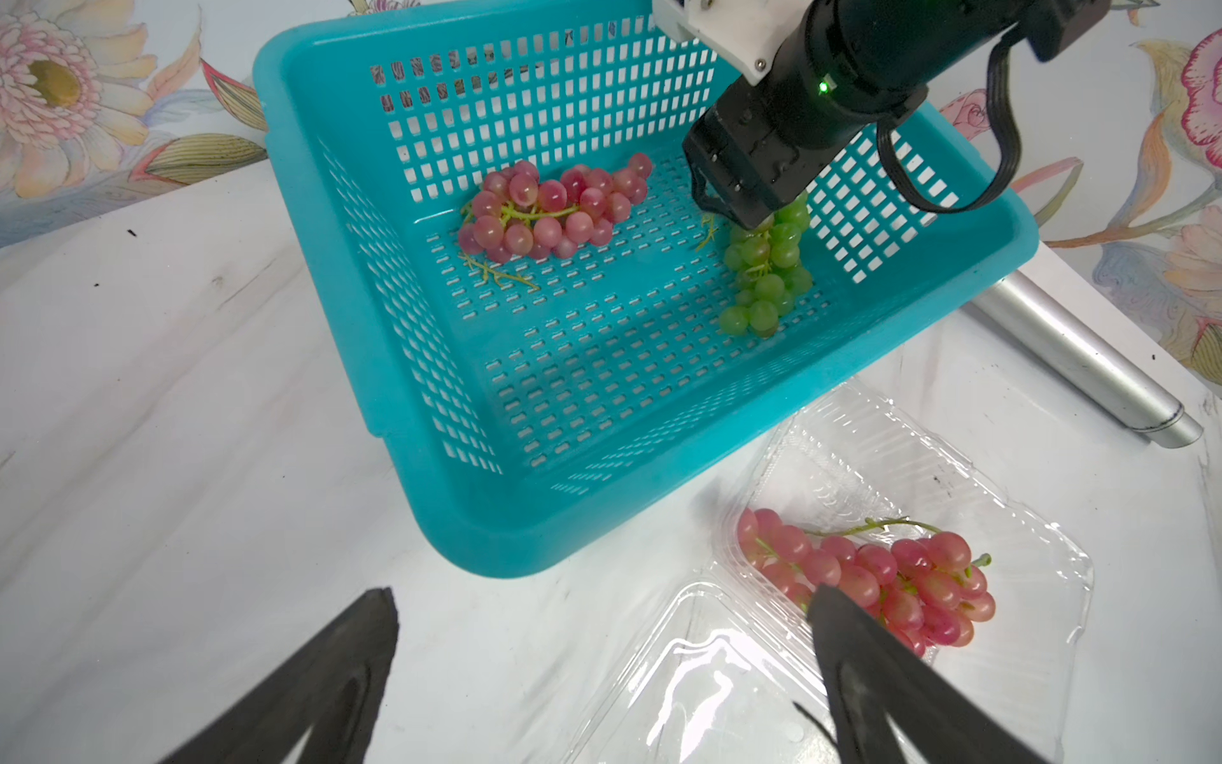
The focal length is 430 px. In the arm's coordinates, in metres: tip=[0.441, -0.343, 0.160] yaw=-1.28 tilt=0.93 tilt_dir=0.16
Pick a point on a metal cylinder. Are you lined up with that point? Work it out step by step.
Metal cylinder: pixel (1085, 357)
Spot straight below the gripper: (560, 604)
Offset right in the image ≈ 0.379 m
Offset up in the image ≈ 0.150 m
Image right, in the arm's axes = (cos(yaw), sin(yaw)) = (cos(-1.28), sin(-1.28)) = (0.287, -0.958)
Image up, in the arm's axes = (-sin(yaw), cos(yaw)) = (0.958, 0.287)
Move = offset right · image right + offset up · image up = 0.379 · (0.287, -0.958) + 0.150 · (0.958, 0.287) = (0.252, -0.320) m
Goal = tip + move = (0.441, -0.343) + (0.252, -0.320) = (0.693, -0.663) m
Length of the move = √(0.252² + (-0.320)²) = 0.407 m
Lined up (within 0.02 m)? 0.407 ≥ 0.02, so no
